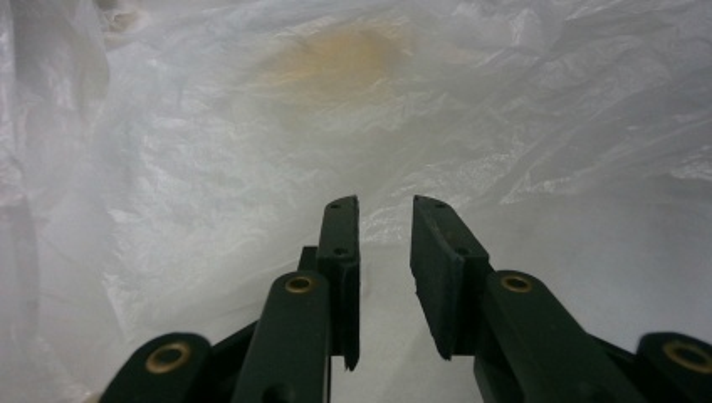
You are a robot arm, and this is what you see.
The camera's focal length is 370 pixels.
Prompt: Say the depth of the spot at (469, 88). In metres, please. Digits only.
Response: 0.229

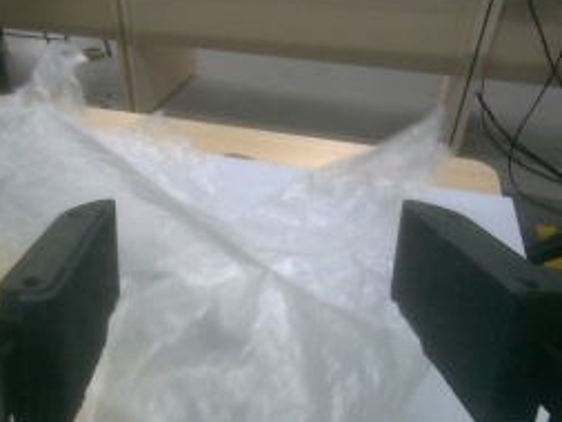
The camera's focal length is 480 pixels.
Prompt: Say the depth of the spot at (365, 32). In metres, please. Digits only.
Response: 1.573

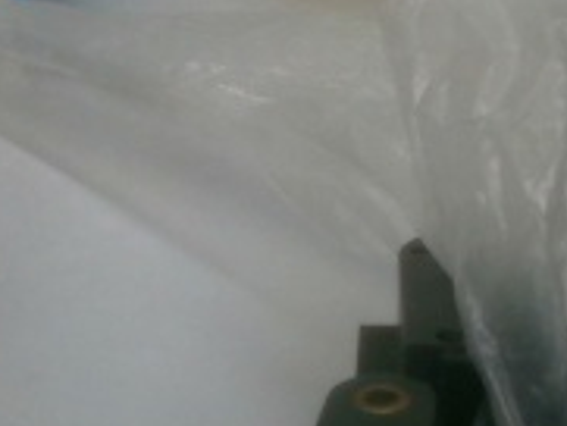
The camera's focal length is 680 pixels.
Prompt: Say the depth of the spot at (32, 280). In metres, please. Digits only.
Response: 0.191

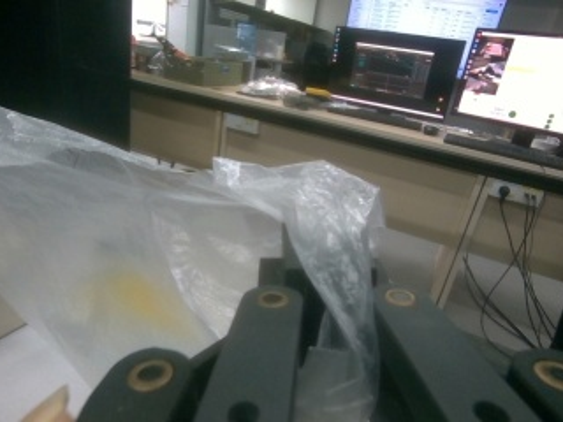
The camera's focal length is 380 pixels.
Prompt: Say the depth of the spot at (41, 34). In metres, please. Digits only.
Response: 1.311

